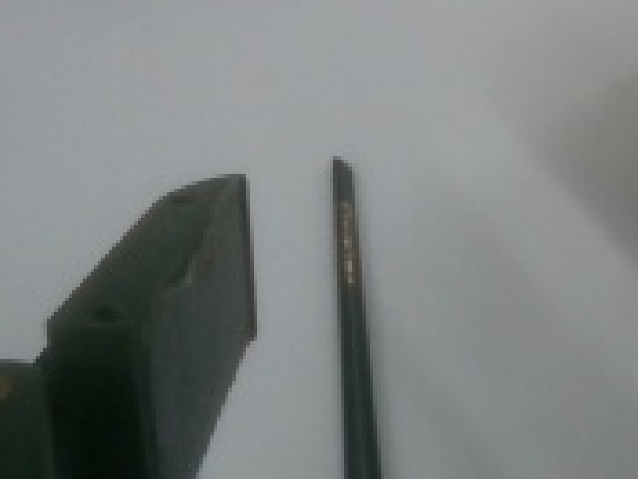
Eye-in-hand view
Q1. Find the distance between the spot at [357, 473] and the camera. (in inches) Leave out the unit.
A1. 6.9

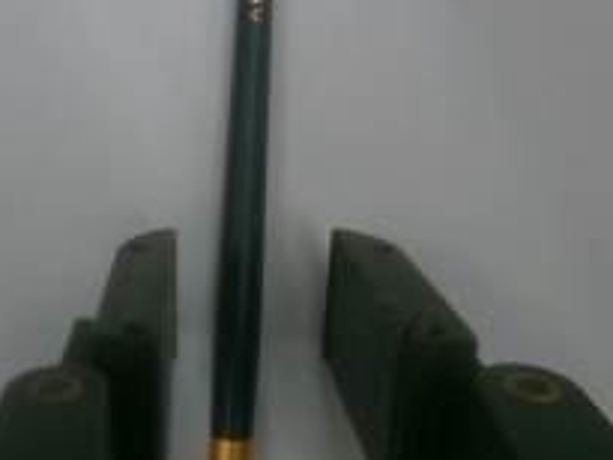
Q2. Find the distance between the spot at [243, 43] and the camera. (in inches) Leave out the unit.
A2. 4.5

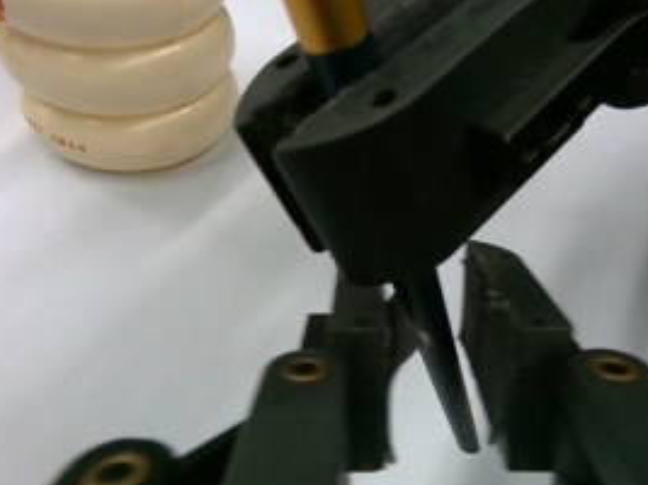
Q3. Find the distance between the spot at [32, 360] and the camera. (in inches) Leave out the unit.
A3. 7.9

